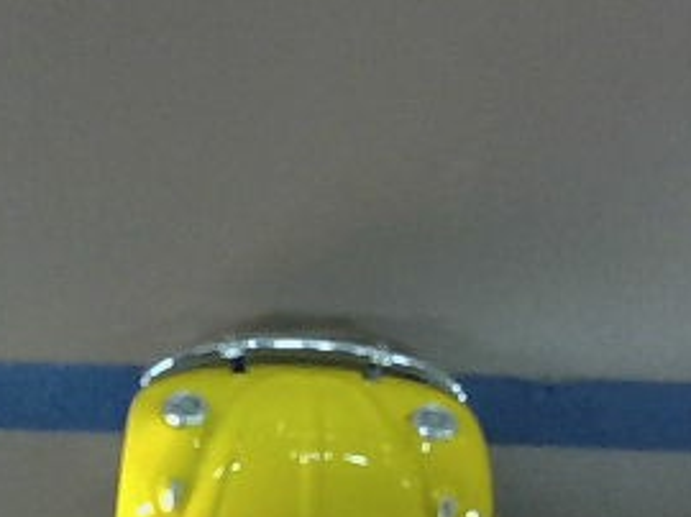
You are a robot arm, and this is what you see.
[request] Is pixel column 505, row 326 out past 10 centimeters from the camera?
[reply] yes
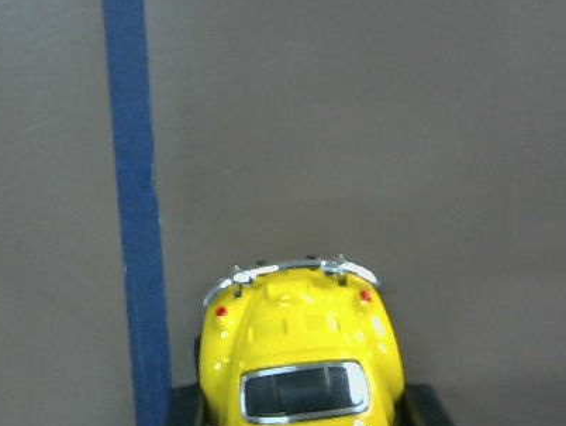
[request] Is the yellow beetle car at column 299, row 404 out past 20 centimeters from the camera?
[reply] no
